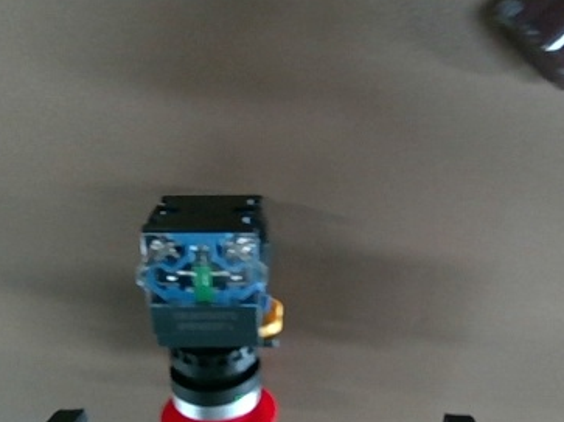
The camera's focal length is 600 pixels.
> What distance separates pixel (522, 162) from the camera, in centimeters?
18.6
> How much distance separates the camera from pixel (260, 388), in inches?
7.9
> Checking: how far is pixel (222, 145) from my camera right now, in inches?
7.3
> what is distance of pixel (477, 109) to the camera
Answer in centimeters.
17.9
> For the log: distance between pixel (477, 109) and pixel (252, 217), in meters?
0.075
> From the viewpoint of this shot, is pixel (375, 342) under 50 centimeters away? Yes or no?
yes
